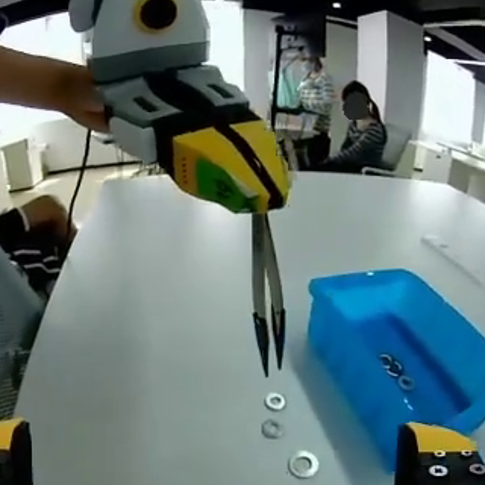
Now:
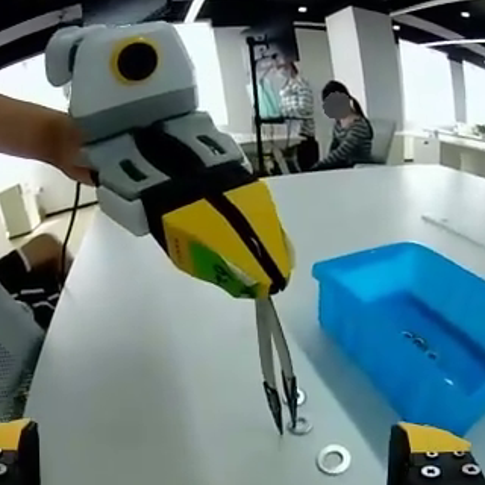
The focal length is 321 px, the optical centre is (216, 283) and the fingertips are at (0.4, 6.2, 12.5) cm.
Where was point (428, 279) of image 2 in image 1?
[414, 308]
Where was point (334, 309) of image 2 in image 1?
[322, 325]
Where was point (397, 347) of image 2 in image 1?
[375, 369]
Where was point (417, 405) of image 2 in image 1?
[385, 427]
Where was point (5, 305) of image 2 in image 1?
[6, 272]
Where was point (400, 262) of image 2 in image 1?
[391, 289]
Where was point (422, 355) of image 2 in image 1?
[397, 380]
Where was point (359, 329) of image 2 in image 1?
[343, 347]
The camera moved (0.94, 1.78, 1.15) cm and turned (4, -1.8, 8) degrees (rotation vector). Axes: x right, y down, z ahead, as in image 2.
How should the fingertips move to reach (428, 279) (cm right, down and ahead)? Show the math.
In image 1: (414, 308)
Lens distortion: large, but it has little effect on this depth
Without the rotation = (414, 308) rotated by (-4, 1.8, -8) degrees = (432, 302)
Parallax in y = 302 − 279 = 23 px
Pixels from centre = 302 − 283 = 19 px
Depth = (focal length × move down − pixels from centre × move ahead) ÷ parallax = (321 × 1.78 − 19 × 1.15) ÷ 23 = (571.38 − 21.85) ÷ 23 = 549.53 ÷ 23 = 23.9 cm
Right of the camera ≈ 18.7 cm
Down from the camera ≈ -0.4 cm
Offset = (right, down, depth) − fingertips = (18.7, -0.4, 23.9) − (0.4, 6.2, 12.5) = (18.3, -6.6, 11.4) cm
Is that point where the fingertips would close? no
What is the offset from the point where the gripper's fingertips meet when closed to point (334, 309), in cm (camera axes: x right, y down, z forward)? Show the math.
In image 1: (322, 325)
Lens distortion: small
Without the rotation = (322, 325) rotated by (-4, 1.8, -8) degrees = (341, 332)
Parallax in y = 332 − 309 = 23 px
Pixels from centre = 332 − 283 = 49 px
Depth = (focal length × move down − pixels from centre × move ahead) ÷ parallax = (321 × 1.78 − 49 × 1.15) ÷ 23 = (571.38 − 56.35) ÷ 23 = 515.03 ÷ 23 = 22.4 cm
Right of the camera ≈ 8.6 cm
Down from the camera ≈ 1.9 cm
Offset = (right, down, depth) − fingertips = (8.6, 1.9, 22.4) − (0.4, 6.2, 12.5) = (8.2, -4.3, 9.9) cm
Is that point where the fingertips would close? no
